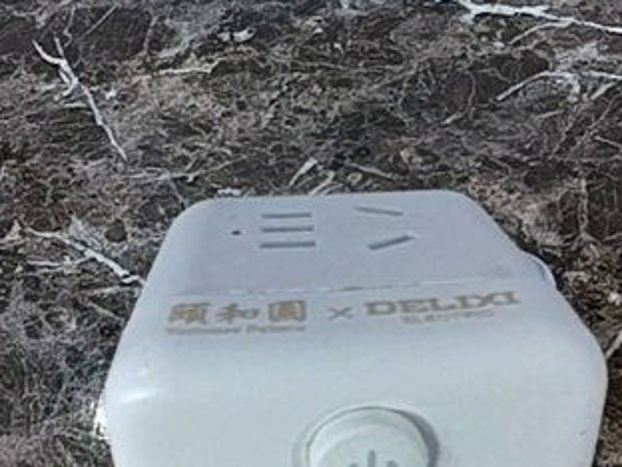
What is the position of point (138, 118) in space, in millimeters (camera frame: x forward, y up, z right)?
(478, 80, -125)

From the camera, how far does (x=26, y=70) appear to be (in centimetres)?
52.5

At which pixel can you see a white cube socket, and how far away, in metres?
(359, 346), 0.070 metres

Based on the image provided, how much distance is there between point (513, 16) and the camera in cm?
45.2

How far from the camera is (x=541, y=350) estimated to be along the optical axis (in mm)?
70

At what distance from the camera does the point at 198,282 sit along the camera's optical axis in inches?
3.28

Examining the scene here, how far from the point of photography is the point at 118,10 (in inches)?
20.92

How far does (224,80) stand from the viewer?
47.6cm

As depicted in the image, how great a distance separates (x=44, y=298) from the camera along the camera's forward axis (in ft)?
1.41

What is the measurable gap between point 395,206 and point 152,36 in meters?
0.45

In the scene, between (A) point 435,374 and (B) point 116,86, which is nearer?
(A) point 435,374

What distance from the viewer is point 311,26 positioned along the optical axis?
481mm

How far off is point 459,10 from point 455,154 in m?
0.12

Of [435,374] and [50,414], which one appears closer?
[435,374]

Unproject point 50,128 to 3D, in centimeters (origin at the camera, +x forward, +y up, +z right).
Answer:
(49.1, 7.5, -19.8)

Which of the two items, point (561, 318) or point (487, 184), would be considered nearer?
point (561, 318)

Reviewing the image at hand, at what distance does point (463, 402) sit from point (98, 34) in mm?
523

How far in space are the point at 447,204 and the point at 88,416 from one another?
0.34 metres
